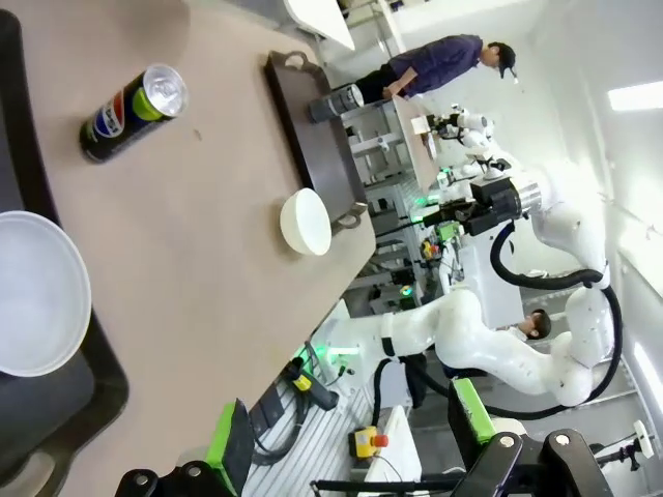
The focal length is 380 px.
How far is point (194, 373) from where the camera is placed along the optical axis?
1.442 ft

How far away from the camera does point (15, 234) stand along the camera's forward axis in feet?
0.728

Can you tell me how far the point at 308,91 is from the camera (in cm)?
82.7

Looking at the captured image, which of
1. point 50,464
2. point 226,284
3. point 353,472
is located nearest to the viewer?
point 50,464

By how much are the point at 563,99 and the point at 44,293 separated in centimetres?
443.4

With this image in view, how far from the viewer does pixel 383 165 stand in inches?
131.85

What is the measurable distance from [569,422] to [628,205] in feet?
7.383

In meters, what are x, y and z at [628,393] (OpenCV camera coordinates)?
(3.259, 1.468, 2.861)

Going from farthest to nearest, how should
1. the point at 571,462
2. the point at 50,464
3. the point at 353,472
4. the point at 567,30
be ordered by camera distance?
the point at 567,30 > the point at 353,472 > the point at 50,464 > the point at 571,462

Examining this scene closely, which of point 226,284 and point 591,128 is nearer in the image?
point 226,284

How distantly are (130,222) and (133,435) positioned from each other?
0.759ft

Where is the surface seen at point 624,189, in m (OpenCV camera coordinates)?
(2.868, -0.635, 2.725)

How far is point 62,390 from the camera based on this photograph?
0.845ft

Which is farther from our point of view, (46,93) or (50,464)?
(46,93)

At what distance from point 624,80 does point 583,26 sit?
0.690m

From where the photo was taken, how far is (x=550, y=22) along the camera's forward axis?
281.2 centimetres

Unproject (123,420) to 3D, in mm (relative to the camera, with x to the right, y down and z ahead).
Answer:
(-202, 166, 319)

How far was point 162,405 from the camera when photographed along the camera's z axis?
0.375m

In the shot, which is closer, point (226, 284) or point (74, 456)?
point (74, 456)

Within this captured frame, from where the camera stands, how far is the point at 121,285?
356 millimetres

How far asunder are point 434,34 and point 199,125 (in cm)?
340.4

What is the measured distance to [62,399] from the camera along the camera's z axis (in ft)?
0.839

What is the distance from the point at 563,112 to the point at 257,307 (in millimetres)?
4179
